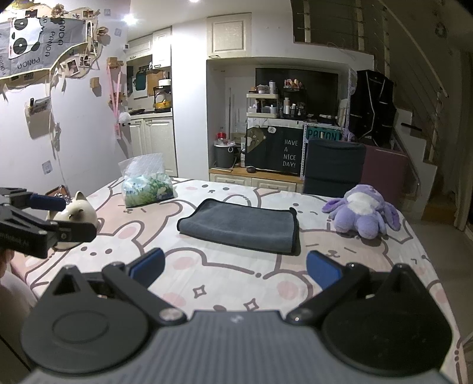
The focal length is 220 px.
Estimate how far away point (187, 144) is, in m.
2.48
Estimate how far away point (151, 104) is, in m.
2.82
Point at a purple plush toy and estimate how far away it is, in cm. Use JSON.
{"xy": [362, 211], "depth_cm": 53.6}
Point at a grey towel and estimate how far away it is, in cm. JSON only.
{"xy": [271, 231], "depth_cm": 55.9}
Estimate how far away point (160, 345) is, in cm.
4.3
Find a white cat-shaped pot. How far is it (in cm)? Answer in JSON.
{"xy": [79, 211], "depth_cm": 49.9}
